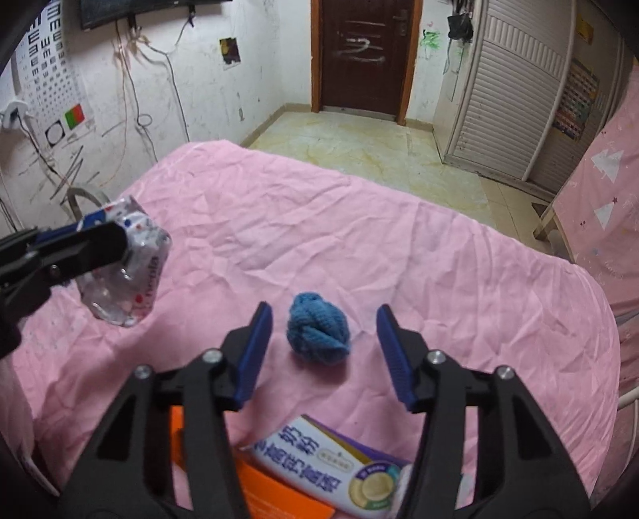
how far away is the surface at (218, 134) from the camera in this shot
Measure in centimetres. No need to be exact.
131 centimetres
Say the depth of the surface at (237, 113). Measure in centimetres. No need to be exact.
143 centimetres
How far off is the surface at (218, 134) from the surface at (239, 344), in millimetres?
1568 millimetres
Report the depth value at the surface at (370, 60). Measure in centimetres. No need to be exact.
163 centimetres
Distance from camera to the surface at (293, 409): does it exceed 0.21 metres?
No
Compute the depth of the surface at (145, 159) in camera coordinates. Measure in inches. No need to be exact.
32 inches
